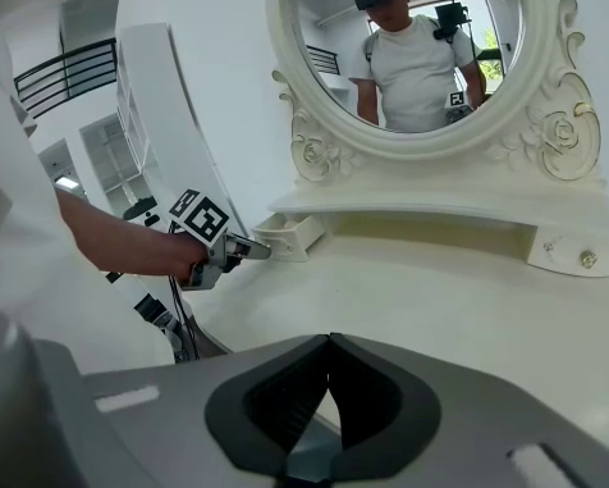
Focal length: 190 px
Q1. Distance of point [376, 227] relative to point [300, 323]? I need it in mm.
A1. 281

Q2. At what distance from the camera does point [334, 415] appear? I need it in mm.
A2. 166

Q3. Give me the range from the camera to point [493, 118]. I need it in mm.
A3. 190

Q4. Less than 260 mm between the lens and point [376, 227]?
A4. no

Q5. I need to know which is nearer the camera, point [462, 283] or point [236, 142].
A5. point [462, 283]

Q6. Point [333, 290] — depth? I need it in mm.
A6. 323

Q7. Quick one: depth of point [300, 323]? I need it in mm.
A7. 289

